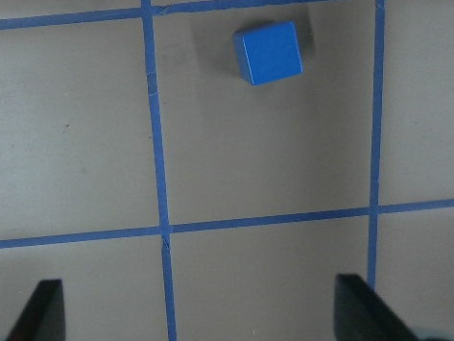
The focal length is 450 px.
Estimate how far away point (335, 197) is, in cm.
50.0
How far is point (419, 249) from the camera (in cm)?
51.8
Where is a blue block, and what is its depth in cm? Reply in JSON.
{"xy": [267, 49], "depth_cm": 40.9}
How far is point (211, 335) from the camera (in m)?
0.54
